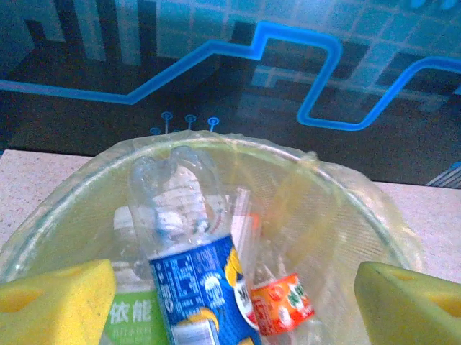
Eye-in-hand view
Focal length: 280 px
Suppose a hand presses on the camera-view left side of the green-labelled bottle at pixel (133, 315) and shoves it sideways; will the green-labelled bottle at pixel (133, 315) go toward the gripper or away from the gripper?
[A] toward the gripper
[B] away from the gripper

[A] toward the gripper

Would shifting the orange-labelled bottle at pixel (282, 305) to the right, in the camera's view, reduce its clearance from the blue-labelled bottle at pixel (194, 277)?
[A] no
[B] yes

[A] no

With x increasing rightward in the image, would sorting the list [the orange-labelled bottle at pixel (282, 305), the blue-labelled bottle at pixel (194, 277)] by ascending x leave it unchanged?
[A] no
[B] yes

[A] no

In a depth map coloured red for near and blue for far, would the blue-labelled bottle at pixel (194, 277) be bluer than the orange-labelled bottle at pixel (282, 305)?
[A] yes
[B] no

[B] no

